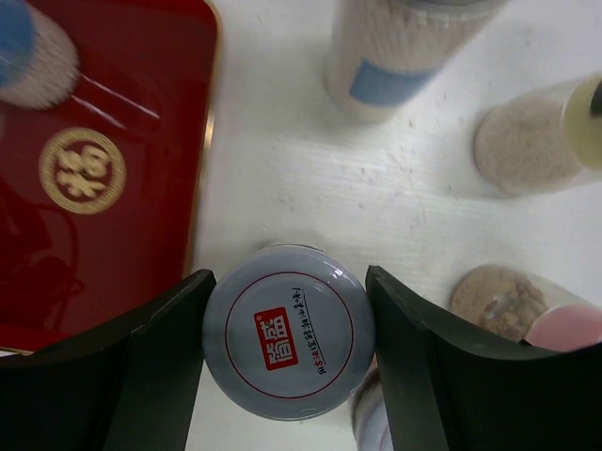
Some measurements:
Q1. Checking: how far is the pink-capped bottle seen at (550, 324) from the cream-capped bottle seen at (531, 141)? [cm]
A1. 9.0

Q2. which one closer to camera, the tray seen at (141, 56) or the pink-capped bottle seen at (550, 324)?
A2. pink-capped bottle

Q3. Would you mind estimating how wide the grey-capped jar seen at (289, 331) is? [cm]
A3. 5.8

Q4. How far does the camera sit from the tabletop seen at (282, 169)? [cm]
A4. 24.4

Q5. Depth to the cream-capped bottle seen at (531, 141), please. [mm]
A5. 186

